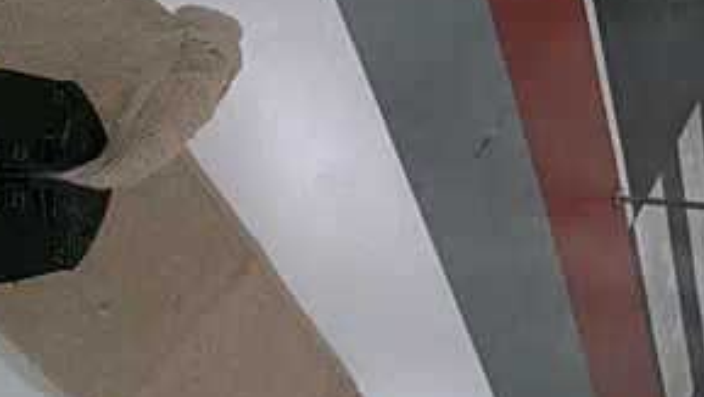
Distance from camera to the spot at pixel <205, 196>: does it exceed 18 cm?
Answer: yes
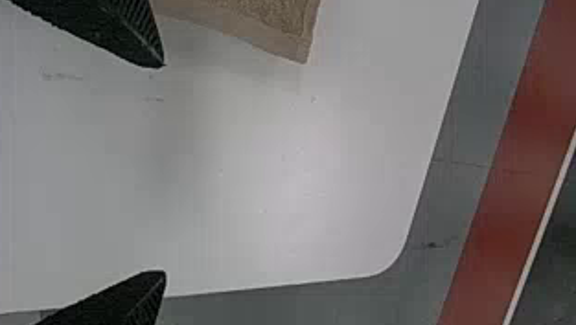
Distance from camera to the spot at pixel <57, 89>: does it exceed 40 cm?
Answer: no
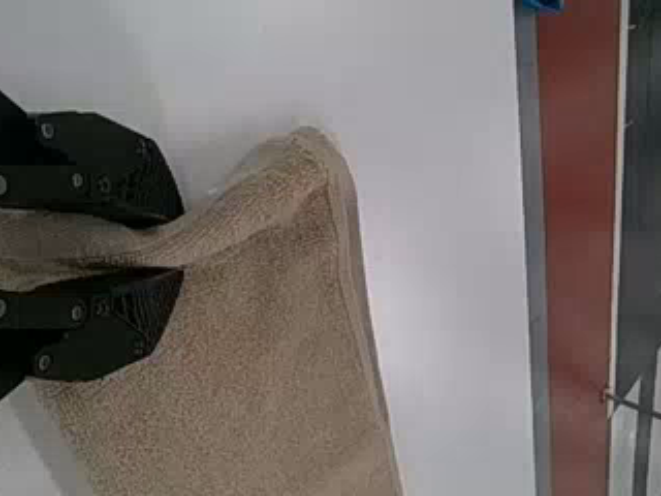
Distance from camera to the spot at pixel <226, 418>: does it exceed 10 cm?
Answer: yes
